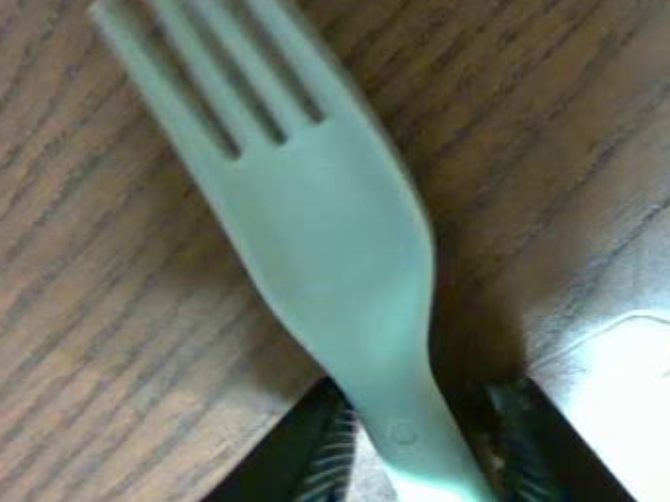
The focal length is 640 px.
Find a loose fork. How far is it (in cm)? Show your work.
Pixel: (300, 218)
Endpoints: (264, 296), (420, 200)
Size in the image = sqrt((420 - 264)^2 + (296 - 200)^2) = 183 px
Physical size: about 2.5 cm
Distance = focal length * physical size / size in the image = 640 * 2.5 / 183 = 8.7 cm
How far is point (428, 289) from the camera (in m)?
0.085
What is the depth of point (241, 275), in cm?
9.3
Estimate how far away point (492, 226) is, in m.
0.087
